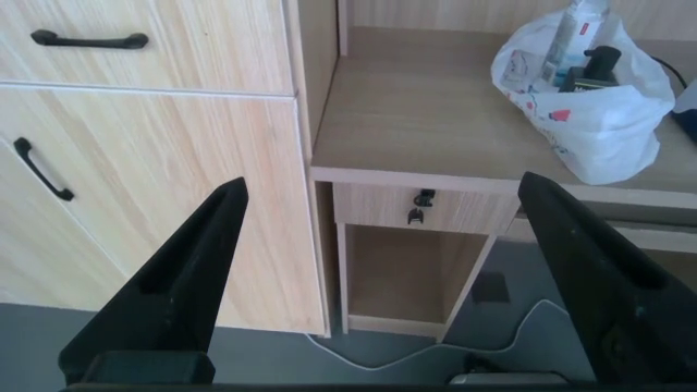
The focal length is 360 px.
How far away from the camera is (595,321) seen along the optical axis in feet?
0.295

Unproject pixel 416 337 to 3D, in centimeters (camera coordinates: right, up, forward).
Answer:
(19.1, -36.7, 99.2)

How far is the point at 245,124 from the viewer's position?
447 mm

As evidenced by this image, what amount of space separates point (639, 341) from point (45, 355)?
1.252 meters

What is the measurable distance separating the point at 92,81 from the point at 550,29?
690 millimetres

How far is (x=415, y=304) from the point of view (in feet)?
3.085

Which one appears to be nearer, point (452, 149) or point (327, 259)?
point (452, 149)

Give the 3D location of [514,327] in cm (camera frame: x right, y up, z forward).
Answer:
(46.8, -34.4, 100.2)

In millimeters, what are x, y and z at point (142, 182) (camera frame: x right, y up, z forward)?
(-309, 33, 539)

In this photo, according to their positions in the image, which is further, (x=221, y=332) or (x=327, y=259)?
(x=221, y=332)

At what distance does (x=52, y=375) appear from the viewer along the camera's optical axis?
0.906 metres

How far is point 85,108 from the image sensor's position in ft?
1.463

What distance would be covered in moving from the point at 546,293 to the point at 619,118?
2.542 ft

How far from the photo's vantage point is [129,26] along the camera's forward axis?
0.367 metres

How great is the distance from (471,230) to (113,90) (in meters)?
0.536

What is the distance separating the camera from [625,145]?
0.442 meters

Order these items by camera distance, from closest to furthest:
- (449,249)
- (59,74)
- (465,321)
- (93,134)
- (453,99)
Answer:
1. (59,74)
2. (93,134)
3. (453,99)
4. (449,249)
5. (465,321)

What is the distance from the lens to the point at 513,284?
107.3 centimetres

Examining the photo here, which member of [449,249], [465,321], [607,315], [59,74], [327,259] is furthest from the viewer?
[465,321]

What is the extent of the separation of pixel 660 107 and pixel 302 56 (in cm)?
45.1

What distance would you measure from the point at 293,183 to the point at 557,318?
90.8cm

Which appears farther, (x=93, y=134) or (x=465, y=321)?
(x=465, y=321)

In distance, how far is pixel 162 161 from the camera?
1.653ft
